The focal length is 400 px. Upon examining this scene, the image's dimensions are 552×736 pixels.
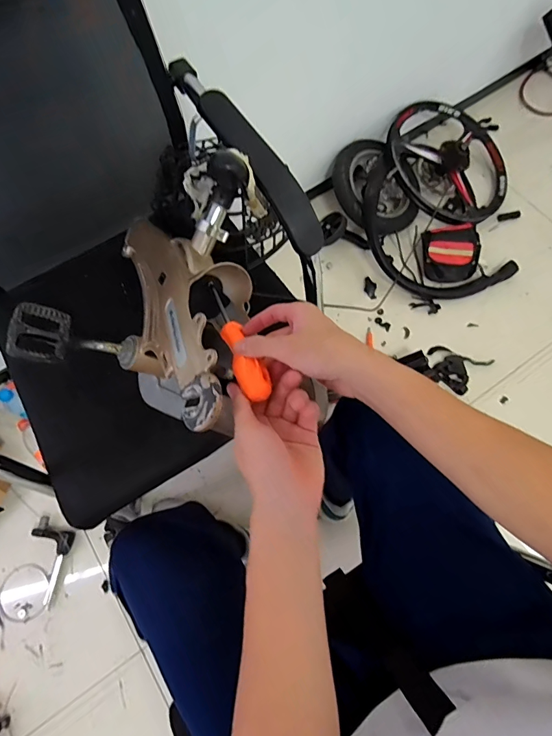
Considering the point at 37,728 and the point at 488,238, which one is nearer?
the point at 37,728

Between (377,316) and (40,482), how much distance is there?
91.8cm

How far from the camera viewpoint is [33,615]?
92.7 centimetres

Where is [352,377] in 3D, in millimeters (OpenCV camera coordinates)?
(66, 8, 351)

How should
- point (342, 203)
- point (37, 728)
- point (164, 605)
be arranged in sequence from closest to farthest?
point (164, 605) < point (37, 728) < point (342, 203)

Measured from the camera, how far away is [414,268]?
1213 millimetres

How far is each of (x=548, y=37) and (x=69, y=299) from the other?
151.5 centimetres

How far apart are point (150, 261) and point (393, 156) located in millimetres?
889

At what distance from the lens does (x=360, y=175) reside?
1.285 meters

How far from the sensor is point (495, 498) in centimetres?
31.5

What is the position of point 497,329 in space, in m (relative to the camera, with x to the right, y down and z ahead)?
(0.617, -0.106, 1.144)

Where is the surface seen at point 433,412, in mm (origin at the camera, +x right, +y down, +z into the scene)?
(124, 35, 324)

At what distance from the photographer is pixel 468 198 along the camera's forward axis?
124.4cm

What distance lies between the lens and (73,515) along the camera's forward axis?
0.559 metres

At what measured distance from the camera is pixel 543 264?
1199 millimetres

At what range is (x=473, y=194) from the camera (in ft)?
4.184

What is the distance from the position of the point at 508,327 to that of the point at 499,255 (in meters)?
0.223

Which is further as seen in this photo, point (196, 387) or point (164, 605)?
point (164, 605)

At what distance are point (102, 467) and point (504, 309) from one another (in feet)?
3.650

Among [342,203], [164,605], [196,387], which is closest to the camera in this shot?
[196,387]

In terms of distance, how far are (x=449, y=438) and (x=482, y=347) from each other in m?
0.918

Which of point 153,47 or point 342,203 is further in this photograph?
point 342,203

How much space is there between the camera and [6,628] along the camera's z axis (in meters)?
0.918
